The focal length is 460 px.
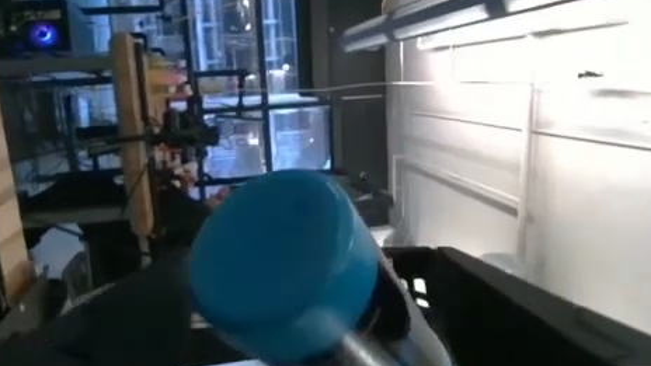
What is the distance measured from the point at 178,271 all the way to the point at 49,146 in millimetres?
2627

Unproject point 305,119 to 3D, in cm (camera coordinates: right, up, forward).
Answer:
(-20.2, 59.6, 430.1)

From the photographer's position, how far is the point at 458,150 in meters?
3.783

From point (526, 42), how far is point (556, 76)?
326mm

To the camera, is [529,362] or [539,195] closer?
[529,362]

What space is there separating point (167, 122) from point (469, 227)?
9.027 ft

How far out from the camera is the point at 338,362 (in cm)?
9.3

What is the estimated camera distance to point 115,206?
5.584ft

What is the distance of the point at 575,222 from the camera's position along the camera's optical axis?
8.906 feet

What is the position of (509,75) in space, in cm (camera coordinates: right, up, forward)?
(119.9, 70.9, 308.8)

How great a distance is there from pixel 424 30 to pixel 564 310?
2722 mm

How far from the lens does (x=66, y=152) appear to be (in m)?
2.477

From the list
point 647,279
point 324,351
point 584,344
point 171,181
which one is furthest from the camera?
point 647,279

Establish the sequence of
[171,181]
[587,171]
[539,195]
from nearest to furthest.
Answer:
1. [171,181]
2. [587,171]
3. [539,195]

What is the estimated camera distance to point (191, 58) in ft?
12.113

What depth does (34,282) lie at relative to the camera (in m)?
0.632

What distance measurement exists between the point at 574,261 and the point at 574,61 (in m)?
1.134

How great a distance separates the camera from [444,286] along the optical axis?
0.103 m

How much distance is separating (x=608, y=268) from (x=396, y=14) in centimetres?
184.6

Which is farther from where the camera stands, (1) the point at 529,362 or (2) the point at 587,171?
(2) the point at 587,171

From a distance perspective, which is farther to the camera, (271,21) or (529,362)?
(271,21)

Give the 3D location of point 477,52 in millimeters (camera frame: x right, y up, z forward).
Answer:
(1089, 943, 3384)

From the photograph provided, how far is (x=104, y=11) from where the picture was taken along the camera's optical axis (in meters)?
3.344
